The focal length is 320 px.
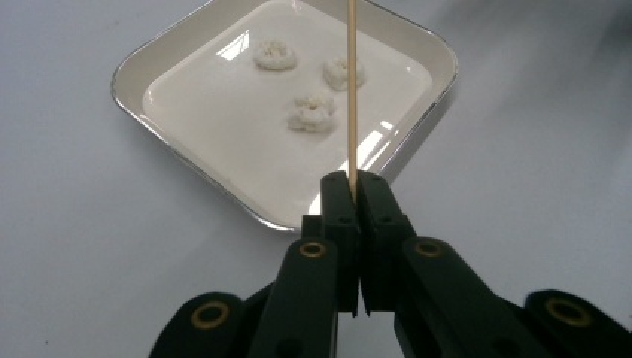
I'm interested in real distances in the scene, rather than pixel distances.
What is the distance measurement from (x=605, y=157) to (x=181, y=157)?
221 mm

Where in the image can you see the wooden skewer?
[352,88]

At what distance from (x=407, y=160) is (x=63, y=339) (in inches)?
6.84

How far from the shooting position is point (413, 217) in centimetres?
15.7

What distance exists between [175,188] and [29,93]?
4.60 inches

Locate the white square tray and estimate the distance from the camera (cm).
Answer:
(187,160), 14.8 cm

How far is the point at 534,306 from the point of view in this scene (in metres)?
0.055

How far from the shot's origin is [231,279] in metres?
0.142

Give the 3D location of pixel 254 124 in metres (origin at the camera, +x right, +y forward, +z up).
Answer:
(-0.034, 0.179, 0.030)

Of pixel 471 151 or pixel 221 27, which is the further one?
pixel 221 27

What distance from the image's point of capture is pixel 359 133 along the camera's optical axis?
17.7cm

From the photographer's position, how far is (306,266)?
0.207ft

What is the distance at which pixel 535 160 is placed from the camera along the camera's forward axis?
17.3 cm

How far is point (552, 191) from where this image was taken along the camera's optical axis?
164mm

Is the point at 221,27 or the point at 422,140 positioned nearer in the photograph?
the point at 422,140

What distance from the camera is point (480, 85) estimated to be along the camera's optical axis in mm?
198

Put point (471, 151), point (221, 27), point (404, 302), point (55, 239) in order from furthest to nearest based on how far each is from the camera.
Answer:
point (221, 27) → point (471, 151) → point (55, 239) → point (404, 302)

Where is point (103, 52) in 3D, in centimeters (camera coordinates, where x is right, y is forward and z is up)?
(-13.7, 20.6, 8.1)

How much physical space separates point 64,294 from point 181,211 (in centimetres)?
5.8
